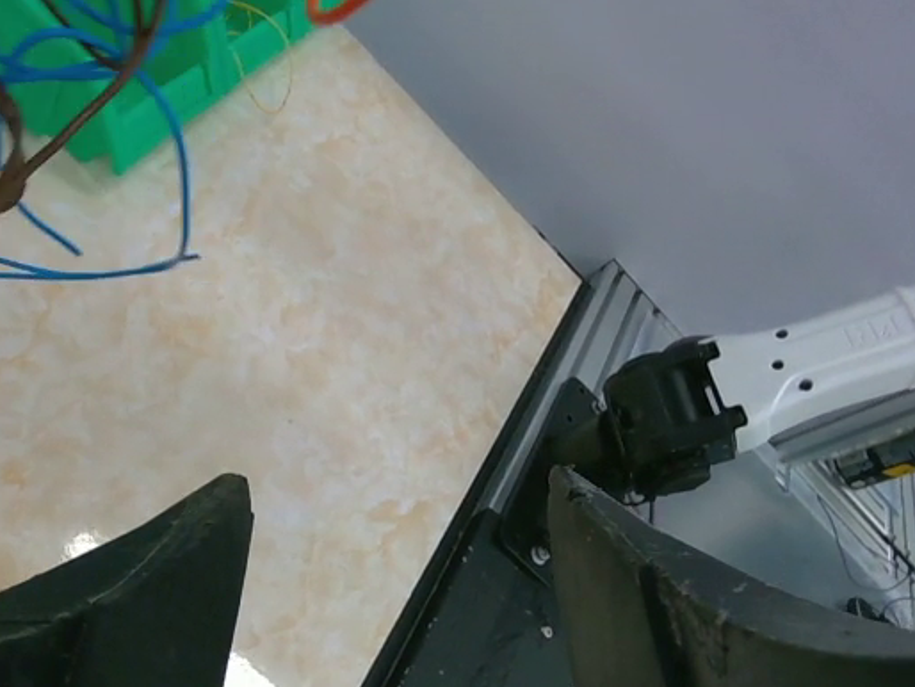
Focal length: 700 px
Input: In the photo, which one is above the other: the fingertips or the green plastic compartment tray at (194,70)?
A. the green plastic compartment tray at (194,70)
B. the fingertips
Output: A
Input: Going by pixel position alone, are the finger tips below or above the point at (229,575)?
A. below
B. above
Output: B
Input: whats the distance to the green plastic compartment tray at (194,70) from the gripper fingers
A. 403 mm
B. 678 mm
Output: A
